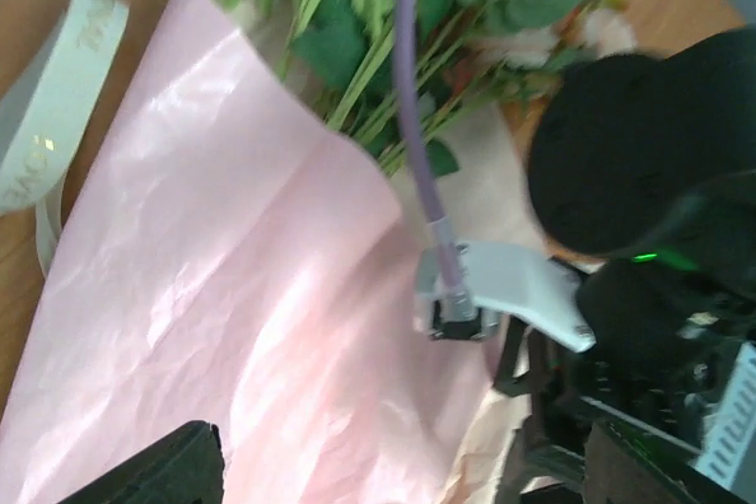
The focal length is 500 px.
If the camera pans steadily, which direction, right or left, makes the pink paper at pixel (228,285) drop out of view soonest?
right
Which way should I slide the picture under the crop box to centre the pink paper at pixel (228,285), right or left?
right
